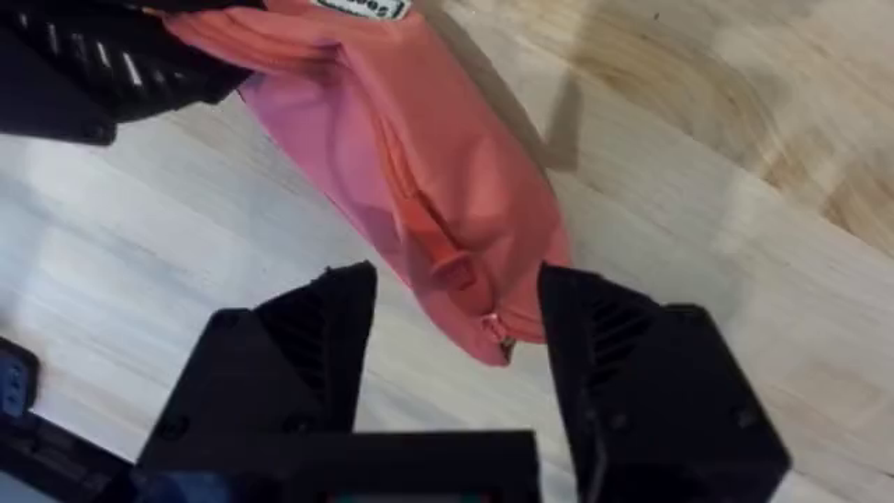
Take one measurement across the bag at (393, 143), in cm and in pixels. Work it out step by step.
Real span ≈ 7.9 cm
Edge pixels: (331, 200), (467, 77)
Apparent span = √((467 − 331)² + (200 − 77)²) = 183 px
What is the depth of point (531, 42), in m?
0.241
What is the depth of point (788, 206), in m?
0.254
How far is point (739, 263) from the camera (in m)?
0.270
